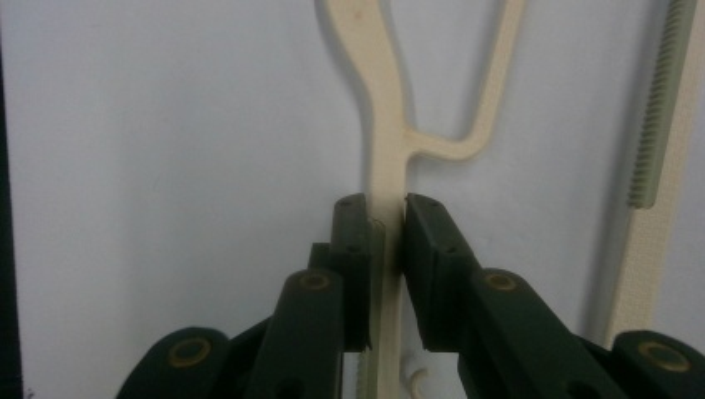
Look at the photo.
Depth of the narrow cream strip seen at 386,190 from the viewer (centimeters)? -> 9.7
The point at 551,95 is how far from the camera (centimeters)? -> 11.9
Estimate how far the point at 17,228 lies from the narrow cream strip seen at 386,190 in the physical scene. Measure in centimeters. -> 12.5
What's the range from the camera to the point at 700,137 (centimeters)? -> 10.7
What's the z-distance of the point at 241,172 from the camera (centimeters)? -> 12.0
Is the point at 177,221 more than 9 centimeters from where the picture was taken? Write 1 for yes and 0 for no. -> 1
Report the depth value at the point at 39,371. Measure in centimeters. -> 11.6
